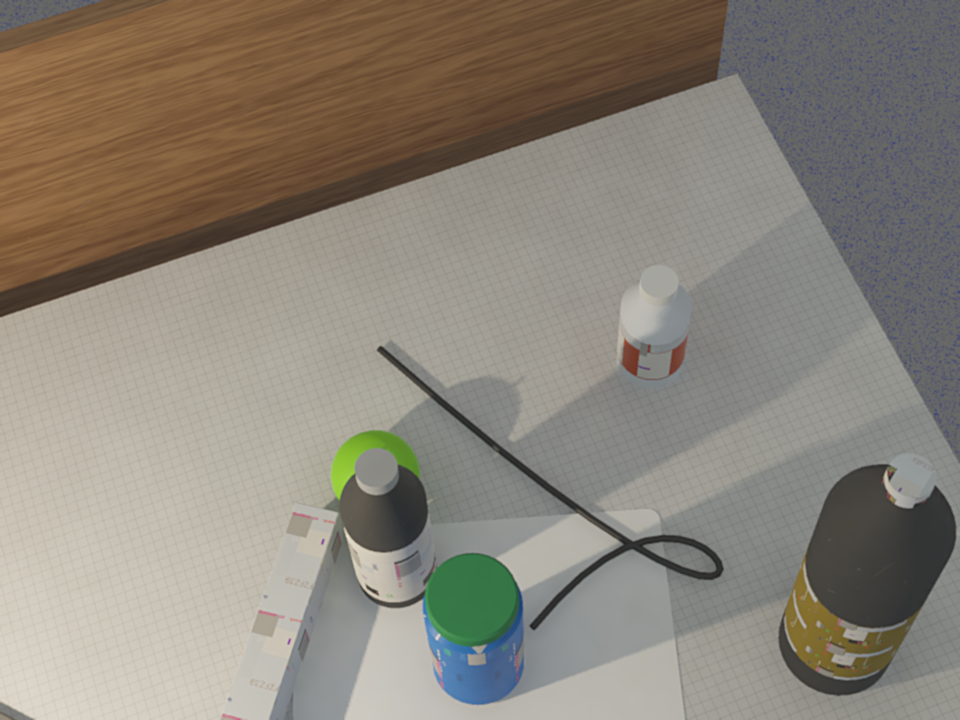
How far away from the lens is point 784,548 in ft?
4.475

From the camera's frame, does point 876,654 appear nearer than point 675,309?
Yes

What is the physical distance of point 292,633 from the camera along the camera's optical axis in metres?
1.294

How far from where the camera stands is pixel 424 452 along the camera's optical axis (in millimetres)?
1414

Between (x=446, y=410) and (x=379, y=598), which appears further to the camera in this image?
(x=446, y=410)

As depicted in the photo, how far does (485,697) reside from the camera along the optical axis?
1288 mm

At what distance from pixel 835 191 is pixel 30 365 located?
1483 millimetres

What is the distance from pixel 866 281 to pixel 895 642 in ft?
4.481

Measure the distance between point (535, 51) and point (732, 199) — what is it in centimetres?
22.2

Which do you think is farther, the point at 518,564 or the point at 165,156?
the point at 165,156

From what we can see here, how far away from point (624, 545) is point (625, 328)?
0.571 feet

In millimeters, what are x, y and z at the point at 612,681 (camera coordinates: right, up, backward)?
(102, -248, -1316)

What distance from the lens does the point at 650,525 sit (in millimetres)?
1376

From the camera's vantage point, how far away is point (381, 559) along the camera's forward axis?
125.7cm

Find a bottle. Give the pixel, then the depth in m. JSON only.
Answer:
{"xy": [653, 328], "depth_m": 1.354}

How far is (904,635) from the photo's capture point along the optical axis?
1221 millimetres

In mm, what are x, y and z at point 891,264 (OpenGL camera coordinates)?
(610, 142, -2529)

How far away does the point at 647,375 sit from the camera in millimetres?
1416
